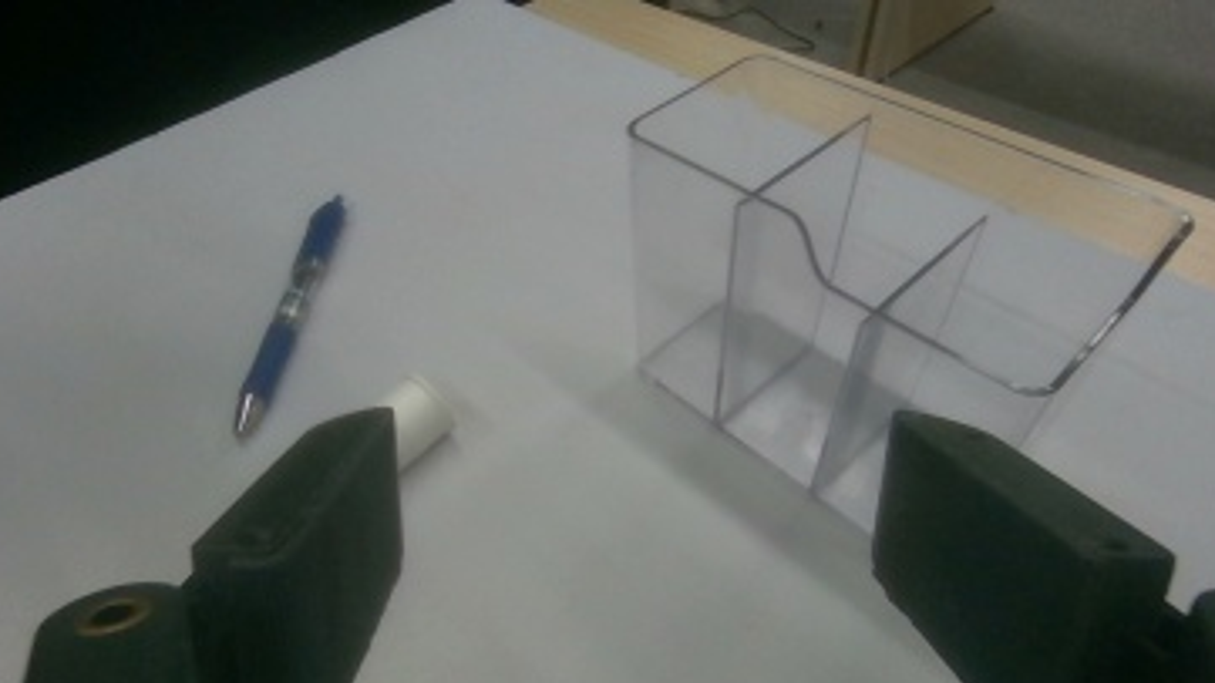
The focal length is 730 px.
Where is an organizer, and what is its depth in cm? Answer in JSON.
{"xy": [863, 317], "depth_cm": 17.7}
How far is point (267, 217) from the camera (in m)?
0.37
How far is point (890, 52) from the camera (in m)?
1.65
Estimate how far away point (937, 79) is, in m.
1.69
